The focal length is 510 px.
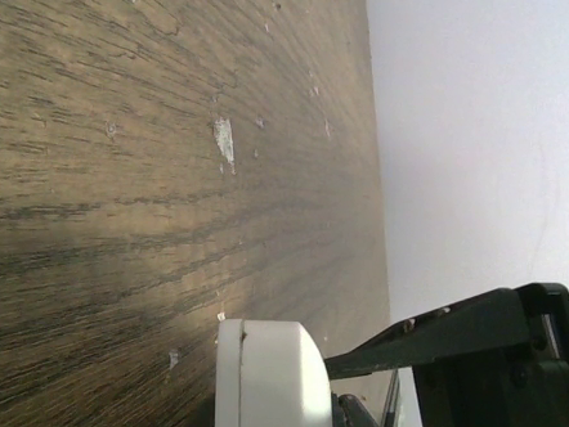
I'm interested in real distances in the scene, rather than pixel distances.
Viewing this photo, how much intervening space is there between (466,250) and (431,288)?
7.8cm

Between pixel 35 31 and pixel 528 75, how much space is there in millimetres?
783

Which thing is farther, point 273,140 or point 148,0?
point 273,140

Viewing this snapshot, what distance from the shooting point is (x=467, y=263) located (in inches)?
30.07

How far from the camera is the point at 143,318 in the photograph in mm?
113

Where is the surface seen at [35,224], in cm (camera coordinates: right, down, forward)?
(-4.2, 0.2, 8.4)

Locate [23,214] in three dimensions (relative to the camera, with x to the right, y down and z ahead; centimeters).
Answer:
(-4.3, 0.0, 8.2)

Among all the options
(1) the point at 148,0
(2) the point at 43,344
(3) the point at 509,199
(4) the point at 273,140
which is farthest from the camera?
(3) the point at 509,199

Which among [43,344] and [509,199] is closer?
[43,344]

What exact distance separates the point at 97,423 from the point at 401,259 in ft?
2.38

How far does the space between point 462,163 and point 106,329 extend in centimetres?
73.8

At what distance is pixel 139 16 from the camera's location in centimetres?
12.5

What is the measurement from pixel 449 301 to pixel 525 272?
0.12 meters

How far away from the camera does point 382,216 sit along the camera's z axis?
0.78 meters

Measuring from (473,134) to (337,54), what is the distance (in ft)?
1.28

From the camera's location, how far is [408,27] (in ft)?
2.59

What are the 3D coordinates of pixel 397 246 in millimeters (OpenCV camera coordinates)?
(175, 52, 788)

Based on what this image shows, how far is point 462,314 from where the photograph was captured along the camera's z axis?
0.17m

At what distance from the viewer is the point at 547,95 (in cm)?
73.7

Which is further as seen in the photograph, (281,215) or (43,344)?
(281,215)

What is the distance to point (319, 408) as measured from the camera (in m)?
0.07

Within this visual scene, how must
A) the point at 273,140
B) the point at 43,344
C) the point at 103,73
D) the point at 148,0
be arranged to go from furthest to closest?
the point at 273,140, the point at 148,0, the point at 103,73, the point at 43,344

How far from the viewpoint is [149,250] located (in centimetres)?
11.9
